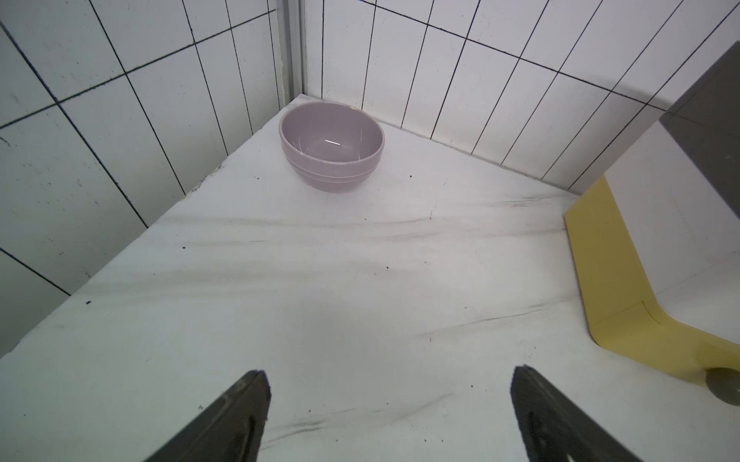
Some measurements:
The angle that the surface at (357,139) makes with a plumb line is 24 degrees.
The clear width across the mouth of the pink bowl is 105 millimetres.
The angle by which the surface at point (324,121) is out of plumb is 27 degrees.
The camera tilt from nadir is 40 degrees.
